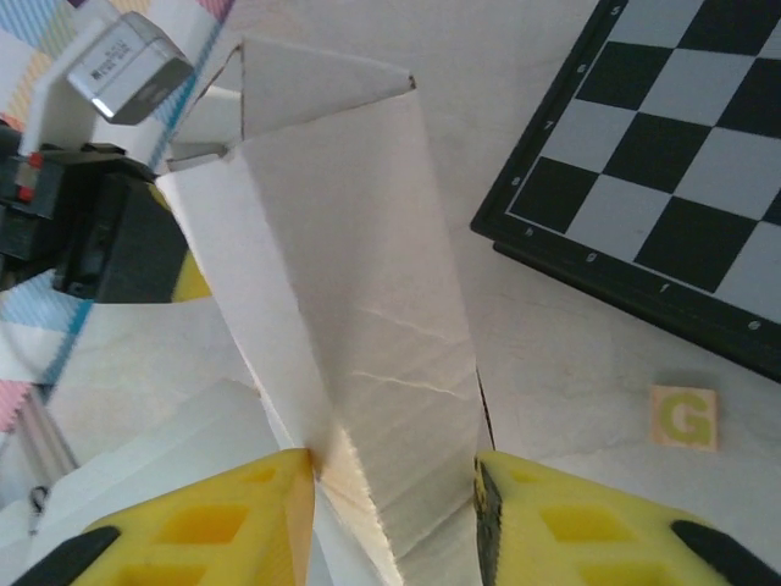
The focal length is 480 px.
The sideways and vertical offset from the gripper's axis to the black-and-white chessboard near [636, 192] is 5.2in to the right and 0.3in up.
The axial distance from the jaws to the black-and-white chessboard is 7.4in.
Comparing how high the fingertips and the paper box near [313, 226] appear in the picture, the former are lower.
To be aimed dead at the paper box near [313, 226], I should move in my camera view up.
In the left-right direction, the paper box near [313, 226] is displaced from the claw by 0.4in to the left.
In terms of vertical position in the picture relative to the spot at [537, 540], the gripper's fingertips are further up.
